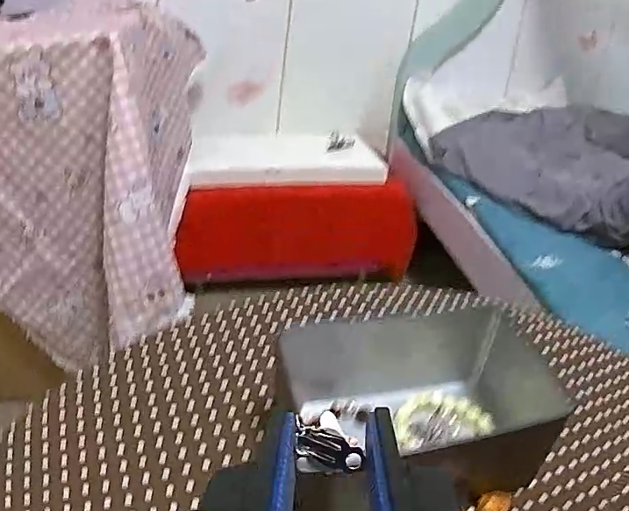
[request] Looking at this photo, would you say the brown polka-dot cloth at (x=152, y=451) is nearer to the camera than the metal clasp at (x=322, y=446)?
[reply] no
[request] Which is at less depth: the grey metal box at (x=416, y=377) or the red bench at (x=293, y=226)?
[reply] the grey metal box
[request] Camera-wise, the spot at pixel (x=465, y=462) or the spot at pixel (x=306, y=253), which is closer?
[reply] the spot at pixel (x=465, y=462)
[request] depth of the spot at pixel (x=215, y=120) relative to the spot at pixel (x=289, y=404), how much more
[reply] ~1.40 m
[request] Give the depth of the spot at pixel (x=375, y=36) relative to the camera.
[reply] ~1.63 m
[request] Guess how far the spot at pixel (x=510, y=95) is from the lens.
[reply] ~1.81 m
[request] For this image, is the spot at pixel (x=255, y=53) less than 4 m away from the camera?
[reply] yes
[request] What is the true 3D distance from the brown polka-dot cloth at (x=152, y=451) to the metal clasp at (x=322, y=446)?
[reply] ~0.21 m
